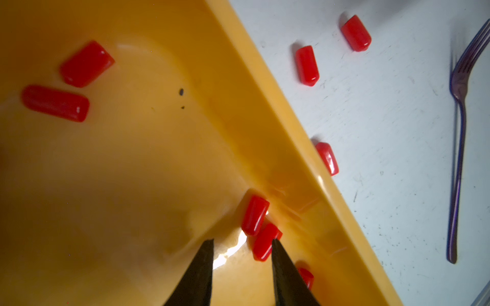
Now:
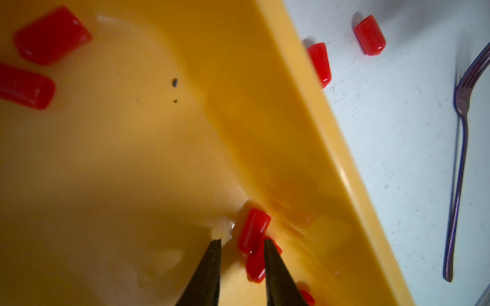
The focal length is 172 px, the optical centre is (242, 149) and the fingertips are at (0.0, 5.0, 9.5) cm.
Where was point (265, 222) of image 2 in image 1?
[263, 209]
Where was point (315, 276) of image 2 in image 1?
[314, 255]
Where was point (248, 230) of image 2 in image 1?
[250, 216]
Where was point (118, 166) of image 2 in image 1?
[139, 163]
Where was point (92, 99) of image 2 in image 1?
[117, 111]
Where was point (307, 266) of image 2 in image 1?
[306, 246]
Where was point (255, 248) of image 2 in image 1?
[257, 231]
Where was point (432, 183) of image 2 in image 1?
[430, 168]
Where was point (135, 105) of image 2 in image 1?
[150, 113]
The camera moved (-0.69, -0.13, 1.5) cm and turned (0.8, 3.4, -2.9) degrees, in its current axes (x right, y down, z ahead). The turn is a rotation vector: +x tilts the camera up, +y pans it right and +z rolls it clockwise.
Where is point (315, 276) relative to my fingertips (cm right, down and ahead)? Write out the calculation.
In image 1: (314, 255)
Lens distortion: small
With the camera's turn undone = (314, 255) rotated by (-0.8, -3.4, 2.9) degrees = (297, 259)
Disparity in x = 297 - 315 = -18 px
Pixels from centre = 297 - 242 = 55 px
Depth = (focal length · move right - pixels from centre · move ahead) / disparity = (172 · (-0.69) - 55 · 1.5) / (-18) = (-118.68 - 82.5) / (-18) = -201.18 / (-18) = 11.2 cm
Right of the camera ≈ 4.8 cm
Down from the camera ≈ 7.8 cm
Offset = (right, down, depth) - fingertips = (4.8, 7.8, 11.2) - (0.0, 5.0, 9.5) = (4.8, 2.8, 1.7) cm
Between the fingers? no
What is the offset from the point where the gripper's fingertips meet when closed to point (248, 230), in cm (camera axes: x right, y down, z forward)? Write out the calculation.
In image 1: (250, 216)
Lens distortion: small
With the camera's turn undone = (250, 216) rotated by (-0.8, -3.4, 2.9) degrees = (236, 219)
Disparity in x = 236 - 248 = -12 px
Pixels from centre = 236 - 242 = -6 px
Depth = (focal length · move right - pixels from centre · move ahead) / disparity = (172 · (-0.69) - (-6) · 1.5) / (-12) = (-118.68 - (-9)) / (-12) = -109.68 / (-12) = 9.1 cm
Right of the camera ≈ 0.3 cm
Down from the camera ≈ 4.0 cm
Offset = (right, down, depth) - fingertips = (0.3, 4.0, 9.1) - (0.0, 5.0, 9.5) = (0.3, -1.0, -0.4) cm
Between the fingers? maybe
